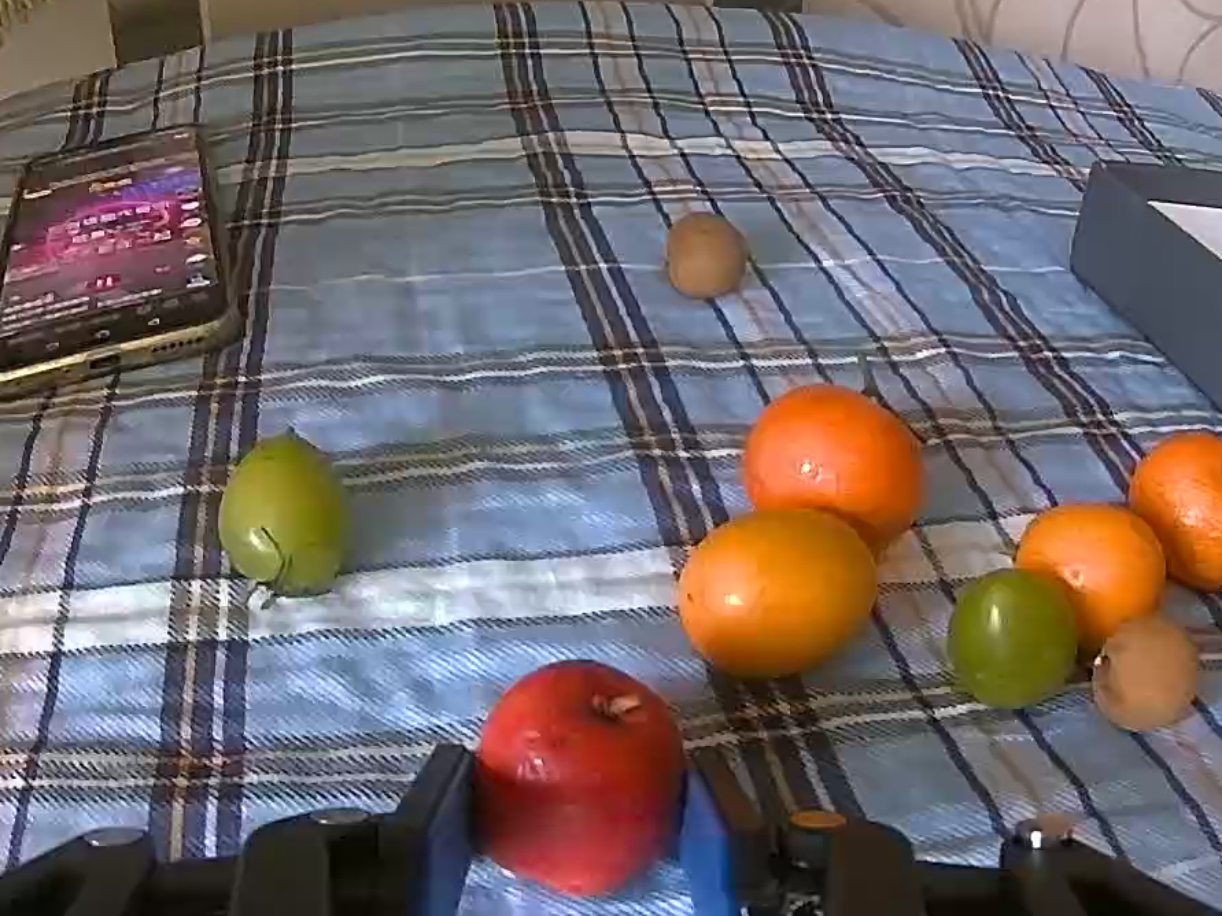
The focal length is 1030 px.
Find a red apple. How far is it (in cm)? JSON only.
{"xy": [579, 774], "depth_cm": 13.6}
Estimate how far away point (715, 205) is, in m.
0.34
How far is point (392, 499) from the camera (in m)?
0.23
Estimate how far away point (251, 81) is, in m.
0.39
